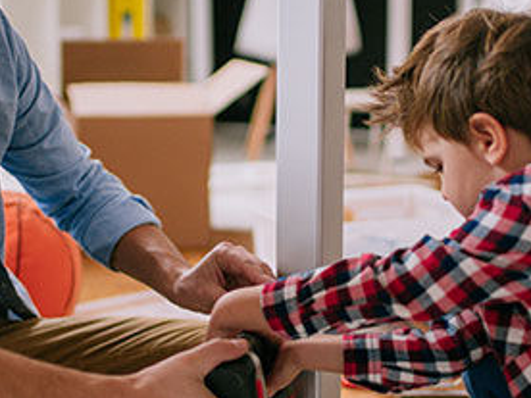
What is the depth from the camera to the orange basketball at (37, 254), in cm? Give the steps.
Opposite edges: (2, 193), (75, 306)
Actual size across the line of sight ≈ 20.5 cm
Size in the image = √((75 − 2)² + (306 − 193)²) = 135 px
Focal length ≈ 1170 px
Depth = focal length × actual size ÷ size in the image = 1170 × 20.5 ÷ 135 = 177.7 cm
